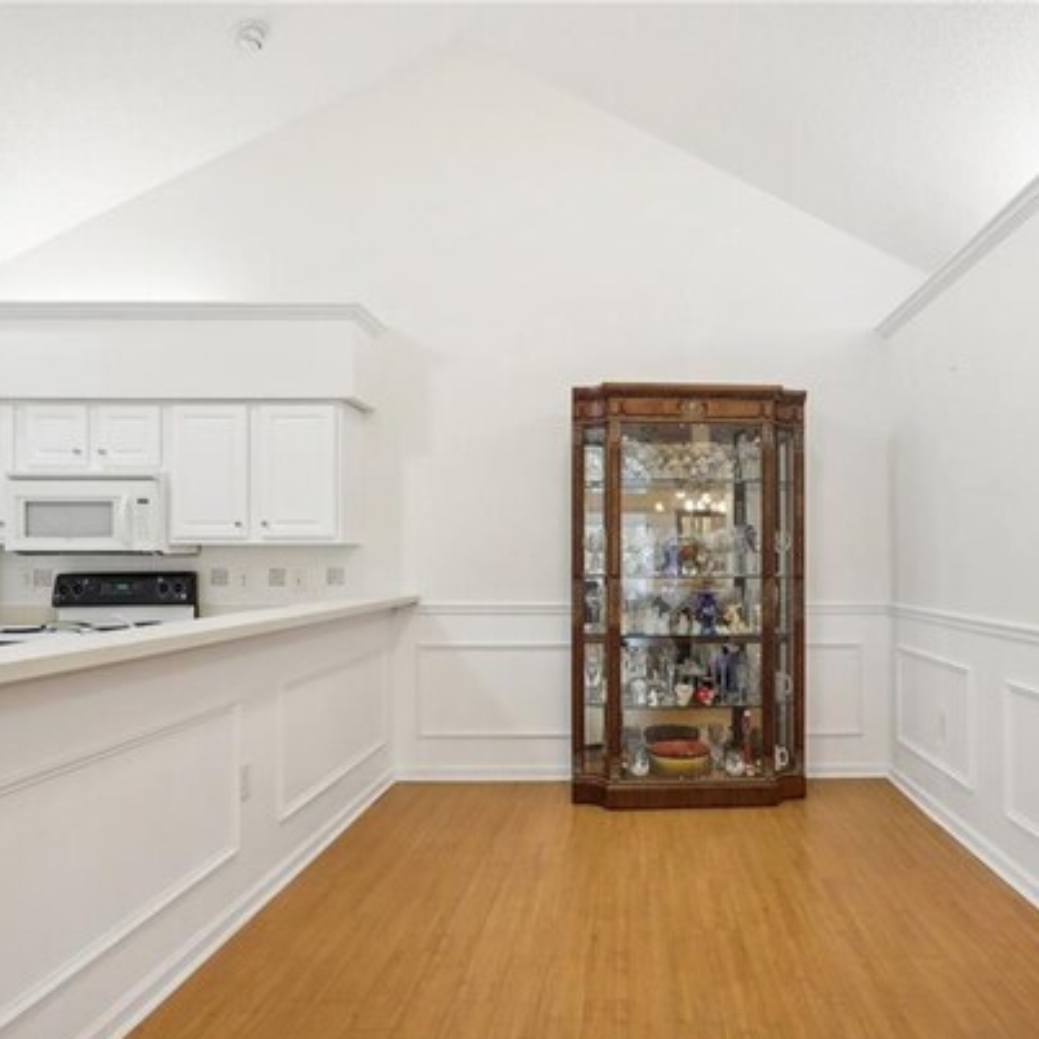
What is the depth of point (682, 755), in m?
3.986
